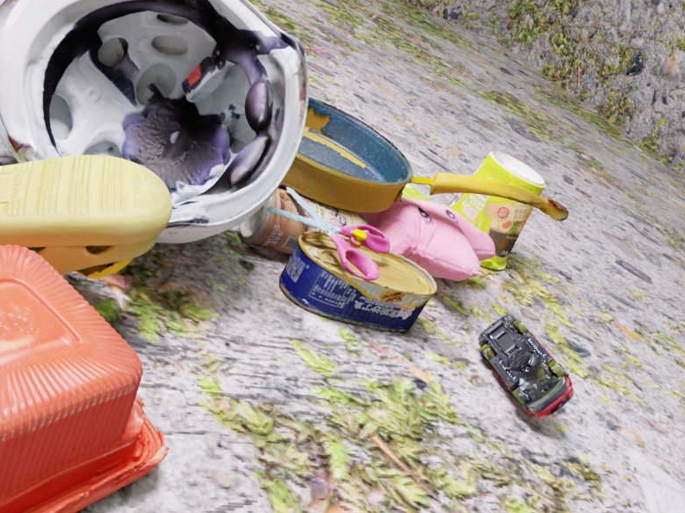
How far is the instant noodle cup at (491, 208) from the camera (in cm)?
102.9
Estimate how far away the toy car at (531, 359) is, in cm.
75.5
